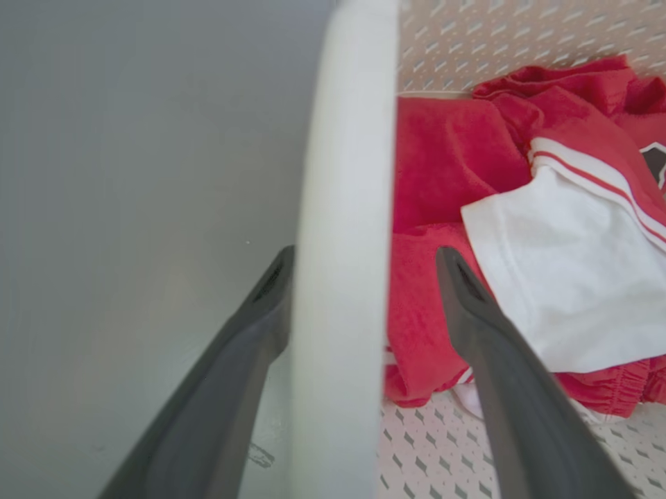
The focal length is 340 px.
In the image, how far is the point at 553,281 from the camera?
0.438 ft

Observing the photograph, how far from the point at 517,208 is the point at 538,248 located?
2.0cm

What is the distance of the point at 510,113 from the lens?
0.143 metres

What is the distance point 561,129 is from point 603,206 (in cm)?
3.6

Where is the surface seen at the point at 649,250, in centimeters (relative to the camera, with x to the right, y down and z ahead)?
(13.6, 0.1, 13.2)

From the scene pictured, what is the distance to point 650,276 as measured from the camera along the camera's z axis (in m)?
0.134

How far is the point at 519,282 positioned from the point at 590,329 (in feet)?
0.162

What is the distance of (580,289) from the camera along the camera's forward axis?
136 millimetres

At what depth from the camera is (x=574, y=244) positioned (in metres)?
0.128

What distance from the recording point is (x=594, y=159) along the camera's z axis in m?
0.124

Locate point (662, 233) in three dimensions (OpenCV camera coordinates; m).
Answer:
(0.145, -0.007, 0.134)

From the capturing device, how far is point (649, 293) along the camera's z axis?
137 mm

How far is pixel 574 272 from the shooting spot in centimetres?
13.3

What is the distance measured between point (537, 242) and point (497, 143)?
0.142ft
